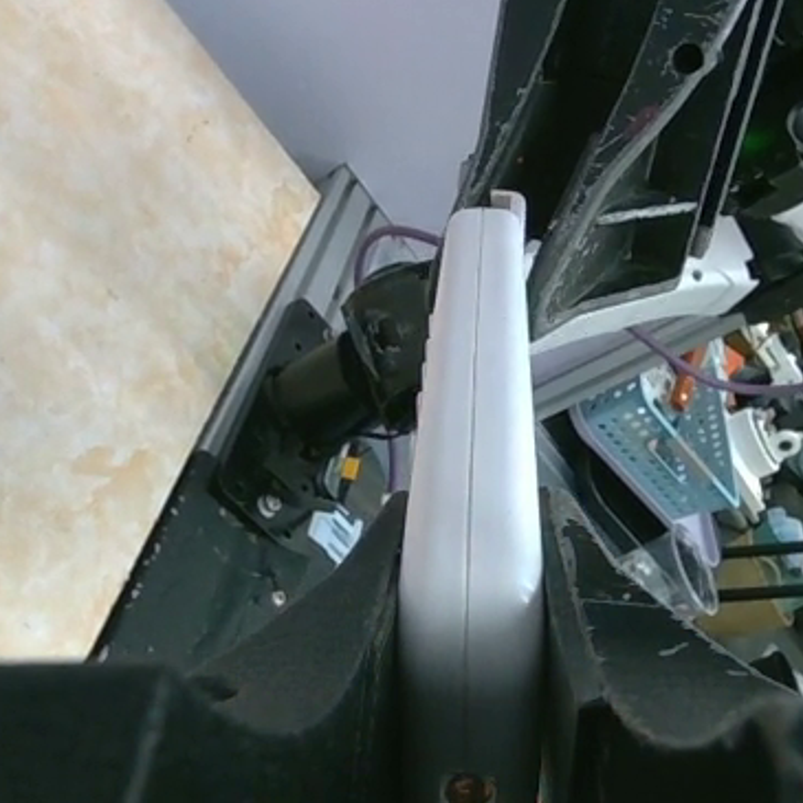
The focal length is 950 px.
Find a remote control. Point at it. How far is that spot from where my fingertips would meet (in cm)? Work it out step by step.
Where the fingertips would meet: pixel (479, 511), depth ~ 14.9 cm
Remote control: pixel (471, 518), depth ~ 11.2 cm
Forward = object depth - fingertip depth = 11.2 - 14.9 = -3.7 cm
Right of the fingertips ~ -0.1 cm
Down from the fingertips ~ -0.4 cm
Distance = sqrt(forward**2 + right**2 + down**2) = sqrt((-3.7)**2 + (-0.1)**2 + (-0.4)**2) = 3.7 cm
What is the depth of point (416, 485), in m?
0.12
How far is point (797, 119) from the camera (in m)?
0.37
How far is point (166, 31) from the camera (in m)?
0.68
